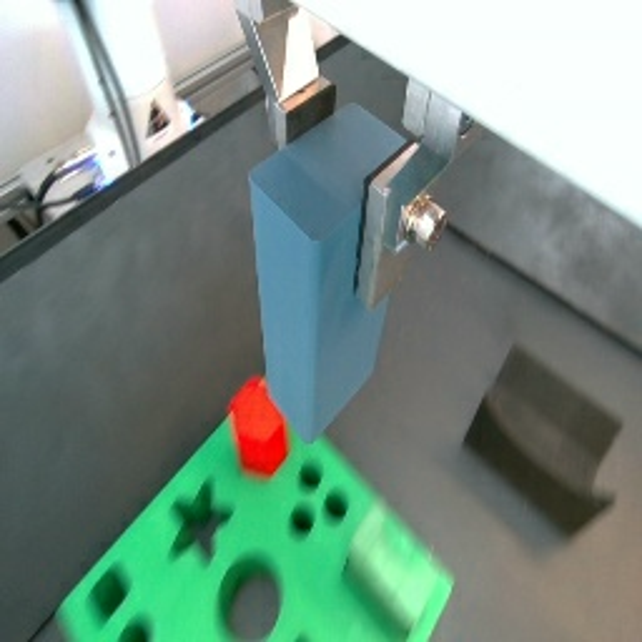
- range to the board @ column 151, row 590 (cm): 32.1
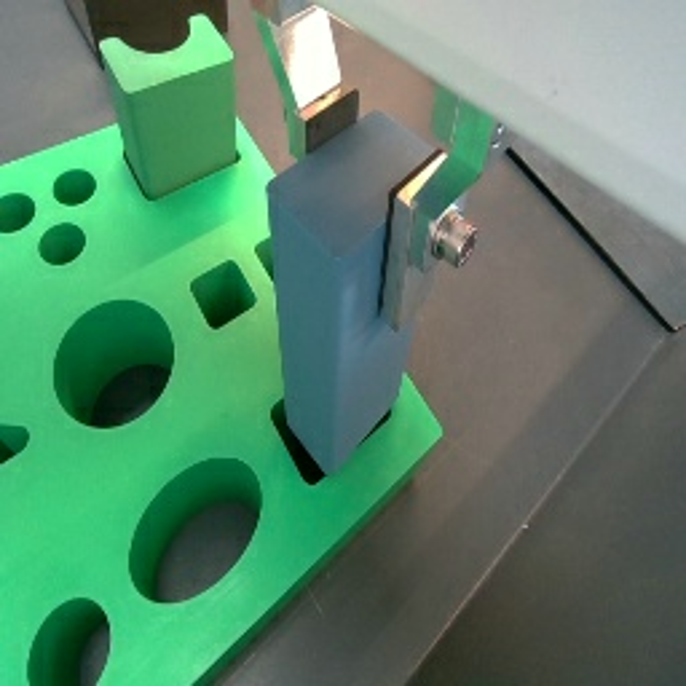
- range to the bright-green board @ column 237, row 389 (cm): 20.0
